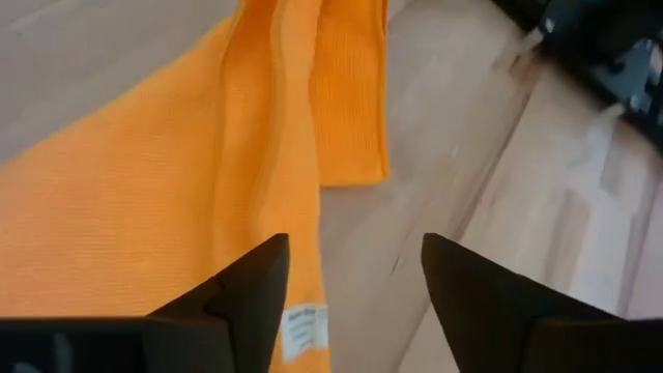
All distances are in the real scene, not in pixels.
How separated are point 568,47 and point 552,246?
7.49 inches

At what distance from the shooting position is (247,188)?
17.5cm

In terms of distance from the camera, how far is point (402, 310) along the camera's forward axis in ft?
0.642

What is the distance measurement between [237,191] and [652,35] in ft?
1.201

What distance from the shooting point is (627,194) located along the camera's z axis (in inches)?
11.82

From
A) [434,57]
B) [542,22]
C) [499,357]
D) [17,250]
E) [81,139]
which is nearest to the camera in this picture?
[499,357]

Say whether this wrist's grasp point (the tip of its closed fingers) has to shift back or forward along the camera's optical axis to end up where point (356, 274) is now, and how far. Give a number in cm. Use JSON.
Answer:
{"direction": "forward", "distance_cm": 8.5}

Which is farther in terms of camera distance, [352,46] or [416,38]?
[416,38]

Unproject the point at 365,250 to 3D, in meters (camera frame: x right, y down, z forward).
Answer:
(0.022, 0.036, 0.200)

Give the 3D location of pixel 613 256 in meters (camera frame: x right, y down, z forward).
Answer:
(0.231, 0.054, 0.268)

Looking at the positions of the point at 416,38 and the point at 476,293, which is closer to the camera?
the point at 476,293

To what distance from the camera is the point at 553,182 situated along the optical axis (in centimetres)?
27.4

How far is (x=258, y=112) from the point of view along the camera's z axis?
183mm

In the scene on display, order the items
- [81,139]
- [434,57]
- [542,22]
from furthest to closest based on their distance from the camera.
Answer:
[542,22] → [434,57] → [81,139]

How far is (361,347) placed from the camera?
181 mm

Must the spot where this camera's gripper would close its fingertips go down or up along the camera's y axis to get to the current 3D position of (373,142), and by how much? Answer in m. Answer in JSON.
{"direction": "up", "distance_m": 0.047}

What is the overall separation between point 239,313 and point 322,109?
0.153 metres

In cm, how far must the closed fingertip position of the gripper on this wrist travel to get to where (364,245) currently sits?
9.4

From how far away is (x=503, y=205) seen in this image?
0.812ft

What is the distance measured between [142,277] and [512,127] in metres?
0.285

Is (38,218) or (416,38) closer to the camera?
(38,218)

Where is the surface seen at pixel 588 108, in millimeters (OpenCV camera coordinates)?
(255, -79, 325)

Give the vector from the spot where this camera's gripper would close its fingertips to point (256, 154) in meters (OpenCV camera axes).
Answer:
(-0.048, -0.037, 0.069)

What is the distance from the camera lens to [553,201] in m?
0.267

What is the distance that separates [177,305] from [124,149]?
0.143 meters

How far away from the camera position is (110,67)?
186mm

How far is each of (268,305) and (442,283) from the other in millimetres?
47
